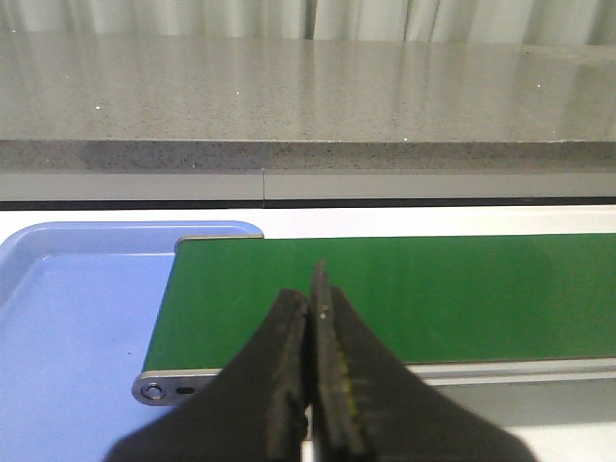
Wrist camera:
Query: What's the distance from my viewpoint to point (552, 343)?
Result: 335 millimetres
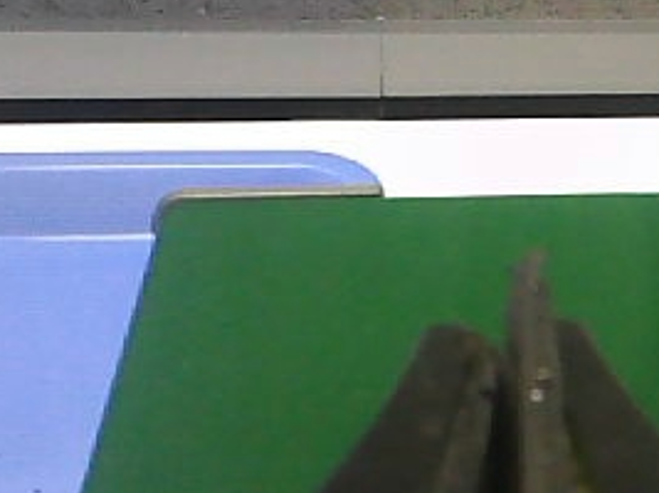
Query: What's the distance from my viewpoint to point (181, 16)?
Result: 577 millimetres
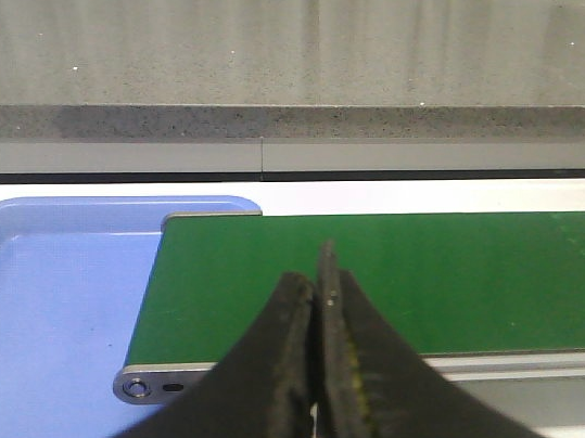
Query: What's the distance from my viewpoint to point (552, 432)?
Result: 360 millimetres
